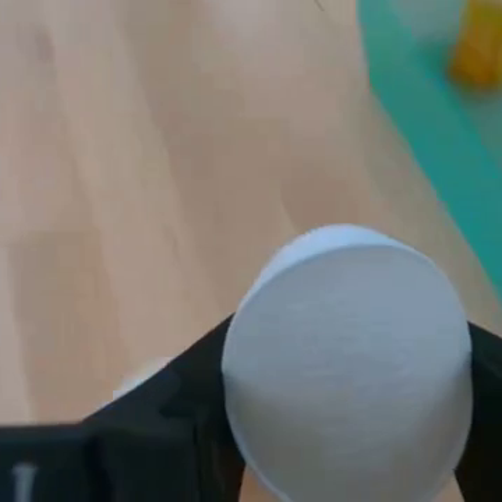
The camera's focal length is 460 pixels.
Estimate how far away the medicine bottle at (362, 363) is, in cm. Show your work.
True size ~ 4.3 cm
Endpoints: (222, 363), (470, 363)
Size in the image = 470 - 222 = 248 px
Distance from the camera = focal length * true size / size in the image = 460 * 4.3 / 248 = 8.0 cm
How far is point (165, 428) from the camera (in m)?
0.054
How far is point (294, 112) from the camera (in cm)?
23.6
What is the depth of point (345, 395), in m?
0.073
